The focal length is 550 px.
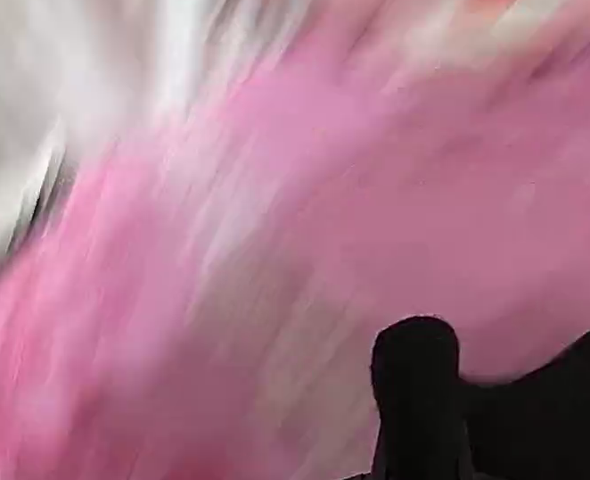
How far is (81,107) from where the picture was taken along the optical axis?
1.356 feet

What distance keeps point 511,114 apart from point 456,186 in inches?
1.83

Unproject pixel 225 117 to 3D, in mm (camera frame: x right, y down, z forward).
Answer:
(-40, -68, 303)

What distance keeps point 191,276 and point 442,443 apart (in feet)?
0.518

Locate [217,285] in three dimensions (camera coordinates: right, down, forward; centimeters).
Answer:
(-3.2, 1.8, 22.3)

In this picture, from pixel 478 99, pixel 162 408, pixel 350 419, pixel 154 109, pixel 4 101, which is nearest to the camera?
pixel 350 419

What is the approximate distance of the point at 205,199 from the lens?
262mm

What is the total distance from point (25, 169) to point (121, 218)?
0.164 metres

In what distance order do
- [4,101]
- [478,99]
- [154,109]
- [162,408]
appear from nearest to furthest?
[162,408], [478,99], [154,109], [4,101]

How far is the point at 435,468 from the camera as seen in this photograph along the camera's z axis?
3.61 inches

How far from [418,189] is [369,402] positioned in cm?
8.8

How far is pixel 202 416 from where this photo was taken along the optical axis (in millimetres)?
188

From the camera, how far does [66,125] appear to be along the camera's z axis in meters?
0.405

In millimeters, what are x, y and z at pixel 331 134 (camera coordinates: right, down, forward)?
(16, -49, 256)

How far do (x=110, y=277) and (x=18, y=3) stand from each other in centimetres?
32.8

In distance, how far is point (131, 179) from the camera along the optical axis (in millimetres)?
304

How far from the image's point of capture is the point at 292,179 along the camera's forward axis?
0.806 feet

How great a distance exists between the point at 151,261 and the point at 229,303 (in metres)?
0.057

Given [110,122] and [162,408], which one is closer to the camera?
[162,408]

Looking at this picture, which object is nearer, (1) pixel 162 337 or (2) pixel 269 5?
(1) pixel 162 337

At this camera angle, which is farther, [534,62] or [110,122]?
[110,122]

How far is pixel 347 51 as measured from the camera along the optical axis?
30.1 centimetres

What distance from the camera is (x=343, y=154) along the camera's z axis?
242 millimetres
